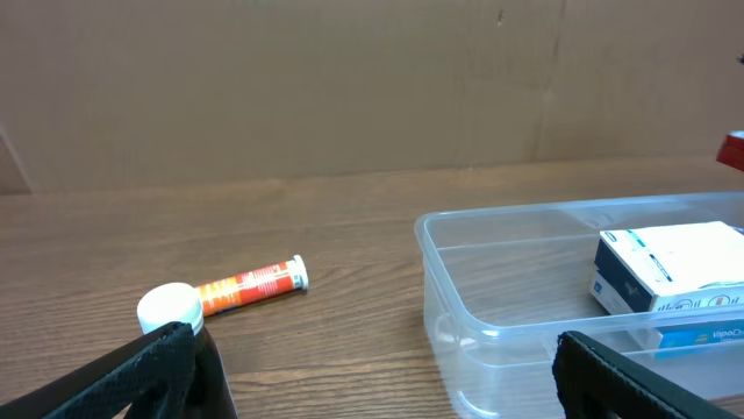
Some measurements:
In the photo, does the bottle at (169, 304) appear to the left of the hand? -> yes
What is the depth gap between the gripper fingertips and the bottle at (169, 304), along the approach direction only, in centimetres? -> Still 8.4 cm.
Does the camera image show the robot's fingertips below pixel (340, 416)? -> No.
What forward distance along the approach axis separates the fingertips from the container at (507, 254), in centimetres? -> About 21.3 cm along the axis.
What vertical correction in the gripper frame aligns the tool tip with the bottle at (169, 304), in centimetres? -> For the arm to point straight at the bottle at (169, 304), its up/down shift in the gripper frame is 5.8 cm down.
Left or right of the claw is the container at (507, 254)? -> Looks like right.
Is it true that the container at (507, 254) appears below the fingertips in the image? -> No.
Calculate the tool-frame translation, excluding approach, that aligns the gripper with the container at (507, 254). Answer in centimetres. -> It's 11.9 cm to the right and 10.9 cm down.
